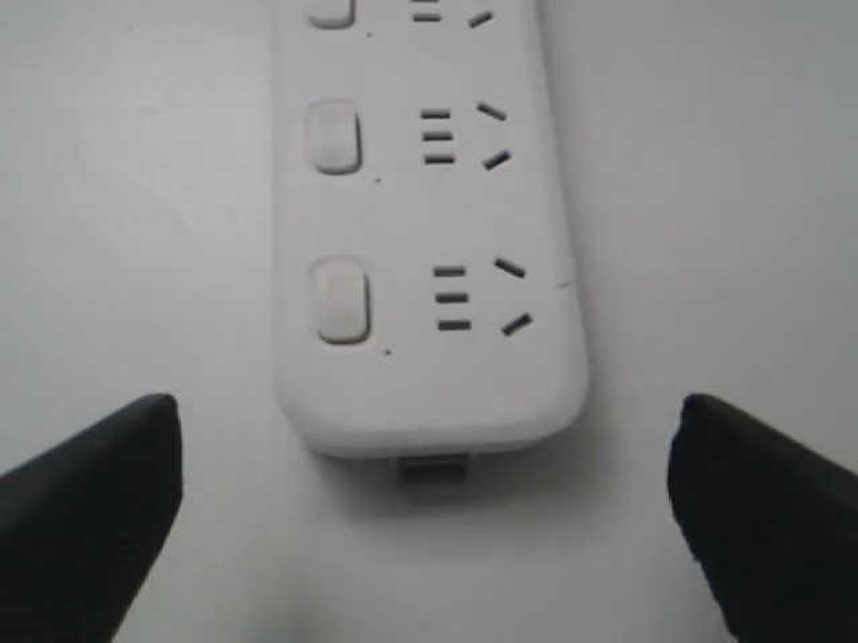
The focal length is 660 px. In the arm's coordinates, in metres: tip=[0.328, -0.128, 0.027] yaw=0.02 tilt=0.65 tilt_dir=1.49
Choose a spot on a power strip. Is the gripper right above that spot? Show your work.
Power strip: at (429, 363)
Going straight down, the gripper lands at: (420, 471)
Gap right in the image ≈ 0.000 m
Gap up in the image ≈ 0.023 m
Image right, in the arm's axes = (cos(yaw), sin(yaw)) = (cos(0.02), sin(0.02)) = (1.000, 0.020)
Image up, in the arm's axes = (-sin(yaw), cos(yaw)) = (-0.020, 1.000)
Move = gap right × image right + gap up × image up = 0.000 × (1.000, 0.020) + 0.023 × (-0.020, 1.000) = (0.000, 0.023) m
New position = tip + move = (0.328, -0.128) + (0.000, 0.023) = (0.328, -0.105) m
Distance to move = √(0.000² + 0.023²) = 0.023 m
Lined up (within 0.02 m)? 0.023 ≥ 0.02, so no
